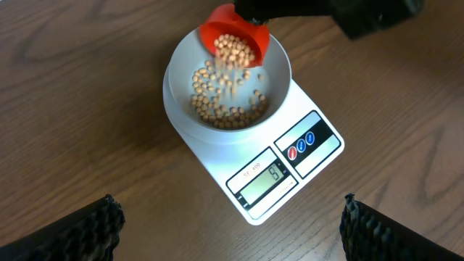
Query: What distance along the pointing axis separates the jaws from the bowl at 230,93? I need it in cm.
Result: Roughly 18.8 cm.
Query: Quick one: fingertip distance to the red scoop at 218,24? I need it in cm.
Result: Roughly 16.3 cm.
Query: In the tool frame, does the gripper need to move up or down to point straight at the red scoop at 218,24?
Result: Up.
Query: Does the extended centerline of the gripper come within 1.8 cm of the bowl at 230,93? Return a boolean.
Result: True
